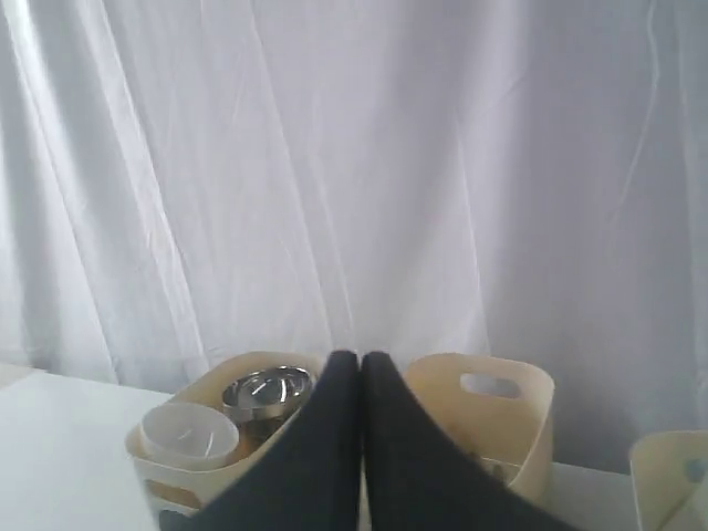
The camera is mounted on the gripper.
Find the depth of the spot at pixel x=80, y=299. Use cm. It's about 111.3 centimetres away.
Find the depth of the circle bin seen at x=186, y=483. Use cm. It's about 56.8 centimetres away.
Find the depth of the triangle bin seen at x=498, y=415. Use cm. It's about 71.2 centimetres away.
